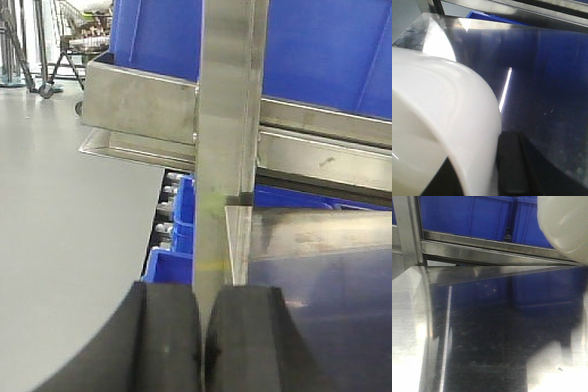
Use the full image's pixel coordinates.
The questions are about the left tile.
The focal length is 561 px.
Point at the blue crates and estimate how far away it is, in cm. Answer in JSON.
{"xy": [350, 32], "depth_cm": 66.3}
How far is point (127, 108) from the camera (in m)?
0.603
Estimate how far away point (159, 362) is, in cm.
9.1
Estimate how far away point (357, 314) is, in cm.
37.8
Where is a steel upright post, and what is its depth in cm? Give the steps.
Pixel: (231, 89)
Endpoints: (195, 140), (255, 144)
Span in the image = √((255 − 195)² + (144 − 140)²) = 60 px
Physical span ≈ 6.1 cm
Depth = focal length × physical span / span in the image = 561 × 6.1 / 60 = 57.0 cm
